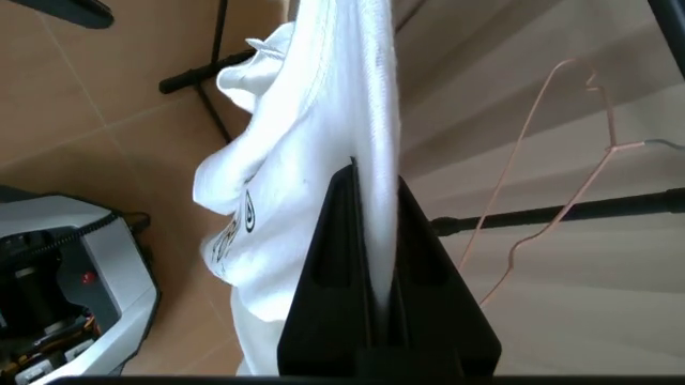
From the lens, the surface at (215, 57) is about 1230 millimetres away.
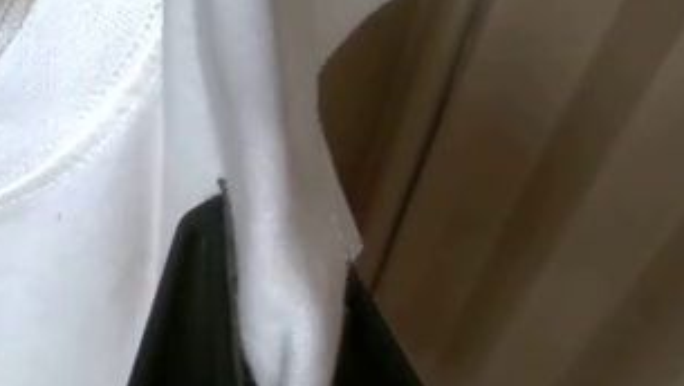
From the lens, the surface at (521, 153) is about 944 millimetres away.
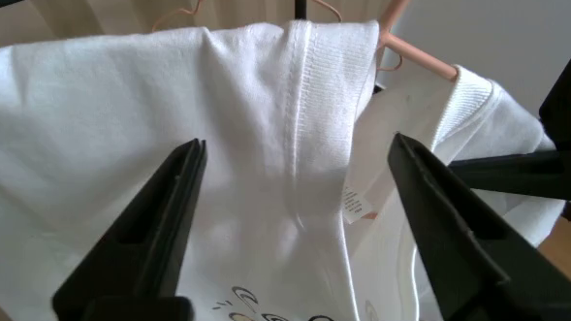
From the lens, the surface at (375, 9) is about 1253 millimetres away.
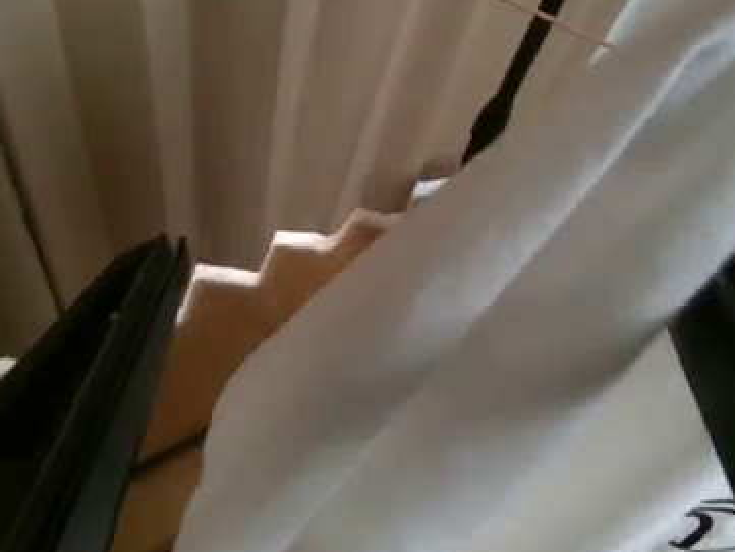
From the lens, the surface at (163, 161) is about 972 millimetres away.
